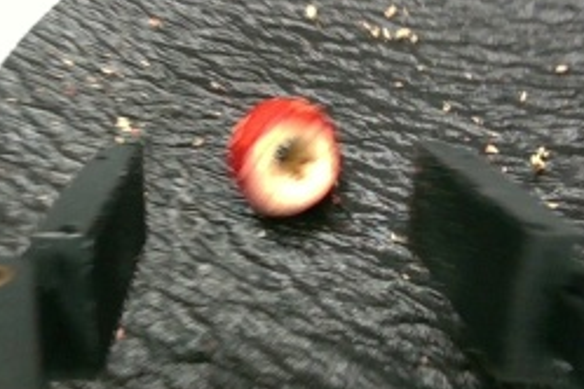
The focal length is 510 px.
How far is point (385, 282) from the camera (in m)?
0.129
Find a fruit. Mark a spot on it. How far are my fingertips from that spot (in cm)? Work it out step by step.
Where the fingertips would meet: at (274, 162), depth: about 11.2 cm
Fruit: at (284, 155), depth: about 14.1 cm
Forward = object depth - fingertip depth = 14.1 - 11.2 = 2.9 cm
Right of the fingertips: about 0.5 cm
Down from the fingertips: about 0.0 cm
Distance = sqrt(forward^2 + right^2 + down^2) = sqrt(2.9^2 + 0.5^2 + 0.0^2) = 2.9 cm
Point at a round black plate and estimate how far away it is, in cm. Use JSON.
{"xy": [287, 319], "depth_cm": 12.9}
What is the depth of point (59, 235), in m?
0.069
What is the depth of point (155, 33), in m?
0.199
